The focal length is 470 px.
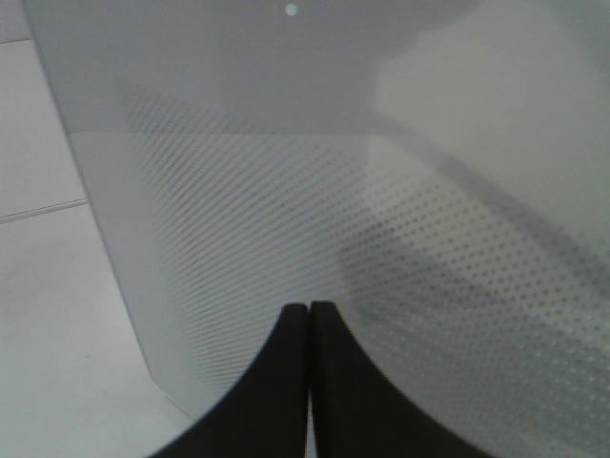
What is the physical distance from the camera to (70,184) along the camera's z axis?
0.508 metres

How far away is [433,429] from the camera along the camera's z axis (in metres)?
0.066

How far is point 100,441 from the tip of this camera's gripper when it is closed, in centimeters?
22.2

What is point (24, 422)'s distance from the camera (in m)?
0.289

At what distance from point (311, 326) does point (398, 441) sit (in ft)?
0.135

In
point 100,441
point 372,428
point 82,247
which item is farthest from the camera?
point 82,247

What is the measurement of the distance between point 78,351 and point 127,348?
0.034 metres

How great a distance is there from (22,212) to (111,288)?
0.167 metres

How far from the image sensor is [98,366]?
31.9cm

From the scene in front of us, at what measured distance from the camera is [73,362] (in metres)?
0.323

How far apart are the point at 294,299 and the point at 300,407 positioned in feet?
0.249

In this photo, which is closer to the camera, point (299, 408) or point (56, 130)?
point (299, 408)

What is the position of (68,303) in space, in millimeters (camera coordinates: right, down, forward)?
(-182, 74, 368)

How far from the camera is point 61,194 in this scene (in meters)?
0.495

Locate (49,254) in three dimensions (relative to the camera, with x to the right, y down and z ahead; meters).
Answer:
(-0.224, 0.040, 0.418)

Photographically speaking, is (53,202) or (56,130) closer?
(53,202)

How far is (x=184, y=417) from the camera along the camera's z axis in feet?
0.944

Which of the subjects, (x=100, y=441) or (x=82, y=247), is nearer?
(x=100, y=441)

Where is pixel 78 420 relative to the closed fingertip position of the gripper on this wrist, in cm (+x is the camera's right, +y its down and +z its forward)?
(-13.6, 9.7, 16.8)

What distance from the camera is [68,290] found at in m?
0.379

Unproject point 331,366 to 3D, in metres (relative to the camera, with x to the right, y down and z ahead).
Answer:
(0.005, 0.029, 0.086)

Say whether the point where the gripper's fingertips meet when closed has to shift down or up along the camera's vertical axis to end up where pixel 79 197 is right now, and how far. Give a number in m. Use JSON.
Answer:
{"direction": "up", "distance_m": 0.043}

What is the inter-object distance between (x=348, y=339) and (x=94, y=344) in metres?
0.293

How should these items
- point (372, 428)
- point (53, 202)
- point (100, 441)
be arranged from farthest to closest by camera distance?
point (53, 202) → point (100, 441) → point (372, 428)

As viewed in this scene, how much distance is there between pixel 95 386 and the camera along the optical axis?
30.7 centimetres

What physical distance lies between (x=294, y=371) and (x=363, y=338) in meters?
0.056

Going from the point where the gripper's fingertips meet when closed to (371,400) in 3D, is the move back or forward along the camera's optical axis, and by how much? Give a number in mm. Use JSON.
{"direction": "back", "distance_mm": 46}
